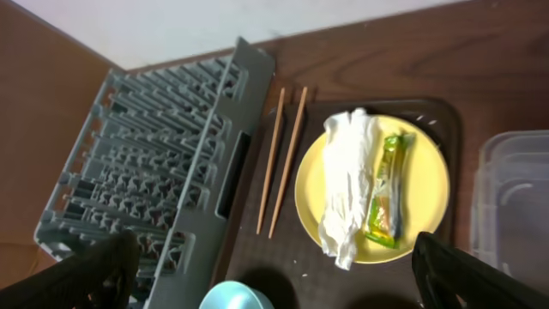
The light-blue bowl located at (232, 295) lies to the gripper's left.
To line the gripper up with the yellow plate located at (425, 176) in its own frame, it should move 17 cm right and 8 cm down.
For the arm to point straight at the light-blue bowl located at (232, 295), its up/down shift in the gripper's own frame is 26 cm down.
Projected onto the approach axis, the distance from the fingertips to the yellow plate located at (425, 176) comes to 20 cm.
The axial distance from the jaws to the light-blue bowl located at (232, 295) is 19 cm.
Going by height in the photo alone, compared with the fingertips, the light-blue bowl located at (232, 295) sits lower.
